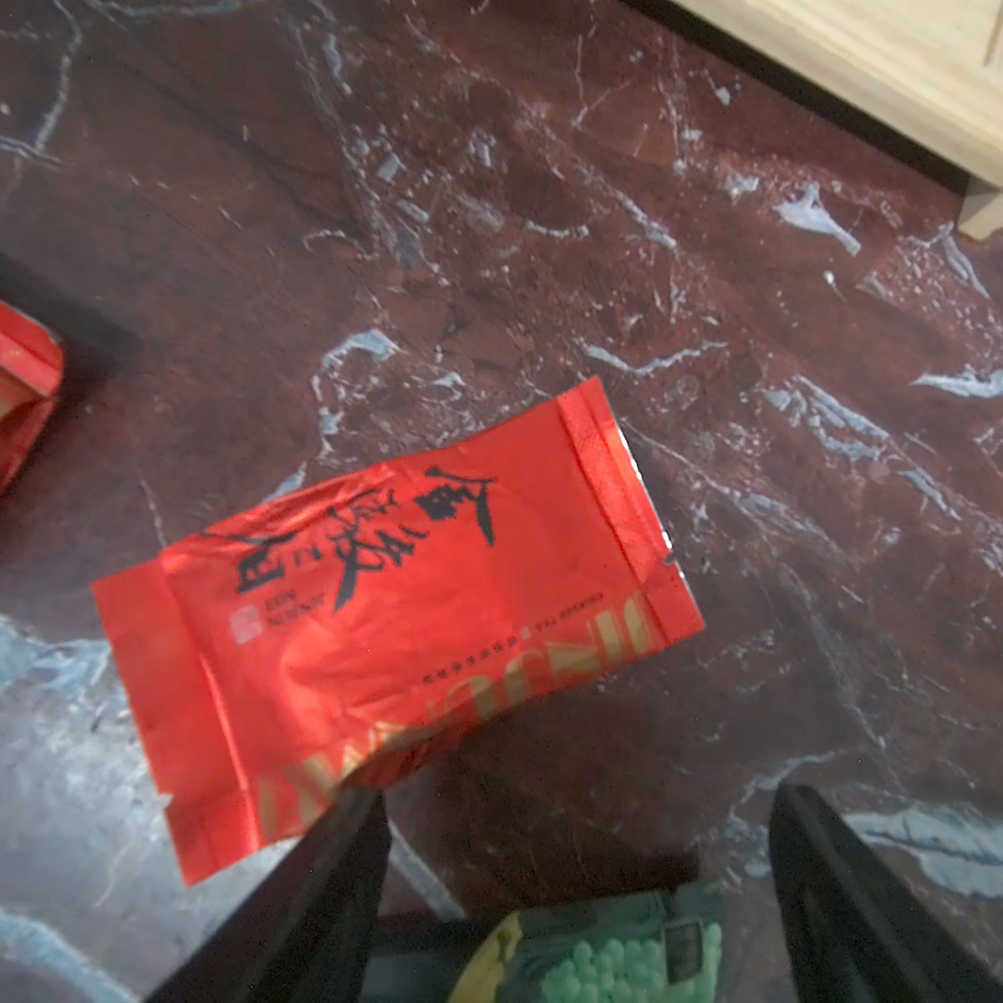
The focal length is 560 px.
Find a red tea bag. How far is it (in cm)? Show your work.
Pixel: (442, 587)
Opposite edges: (141, 733), (651, 502)
Size in pixels = √((651 − 141)² + (733 − 502)²) = 560 px
Actual size ≈ 10.3 cm
Depth = focal length × actual size / size in pixels = 560 × 10.3 / 560 = 10.3 cm
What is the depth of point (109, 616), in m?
0.10
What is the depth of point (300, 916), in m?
0.07
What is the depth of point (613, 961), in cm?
11.3
